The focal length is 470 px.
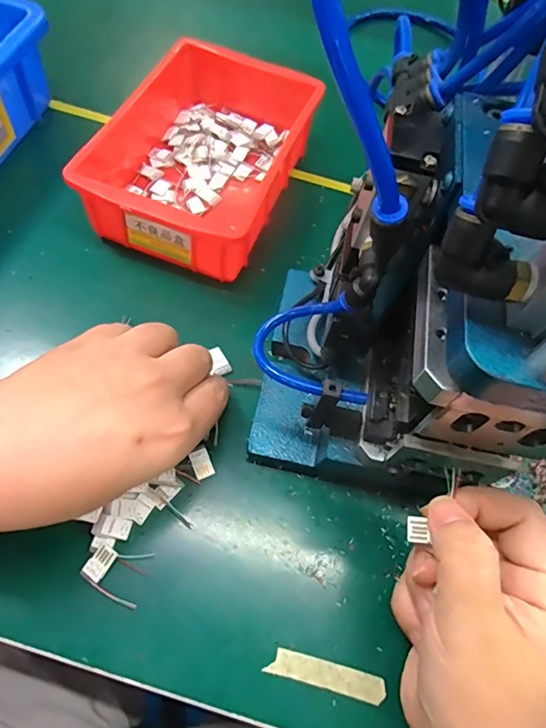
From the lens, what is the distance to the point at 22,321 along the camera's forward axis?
1.093 ft

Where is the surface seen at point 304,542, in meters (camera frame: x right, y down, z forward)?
(0.019, 0.107, 0.279)

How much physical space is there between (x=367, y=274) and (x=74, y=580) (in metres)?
0.226

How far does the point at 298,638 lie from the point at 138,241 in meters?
0.289

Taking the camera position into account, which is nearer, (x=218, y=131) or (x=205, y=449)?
(x=205, y=449)

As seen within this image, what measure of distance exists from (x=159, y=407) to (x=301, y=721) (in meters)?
0.178

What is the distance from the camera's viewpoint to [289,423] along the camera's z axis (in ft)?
0.972

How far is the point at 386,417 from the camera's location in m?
0.259

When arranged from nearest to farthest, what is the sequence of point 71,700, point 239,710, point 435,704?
point 435,704 < point 239,710 < point 71,700

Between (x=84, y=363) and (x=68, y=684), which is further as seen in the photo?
(x=68, y=684)

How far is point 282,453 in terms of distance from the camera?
0.941 feet

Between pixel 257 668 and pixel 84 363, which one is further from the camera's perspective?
pixel 257 668

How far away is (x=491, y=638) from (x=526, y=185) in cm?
16.9

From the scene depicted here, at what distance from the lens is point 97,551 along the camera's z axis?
0.259 m

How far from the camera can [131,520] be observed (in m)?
0.270

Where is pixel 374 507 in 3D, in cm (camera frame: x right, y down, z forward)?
(6.4, 9.0, 29.3)

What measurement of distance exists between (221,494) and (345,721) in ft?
0.438

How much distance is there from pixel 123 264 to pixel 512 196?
312 millimetres

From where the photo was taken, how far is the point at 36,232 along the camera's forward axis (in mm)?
363

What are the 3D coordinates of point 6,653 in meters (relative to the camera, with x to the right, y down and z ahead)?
(-0.225, 0.245, 0.393)

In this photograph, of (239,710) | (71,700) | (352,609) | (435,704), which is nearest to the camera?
(435,704)

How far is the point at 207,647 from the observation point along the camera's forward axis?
0.817 feet

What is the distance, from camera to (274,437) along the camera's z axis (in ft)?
0.953
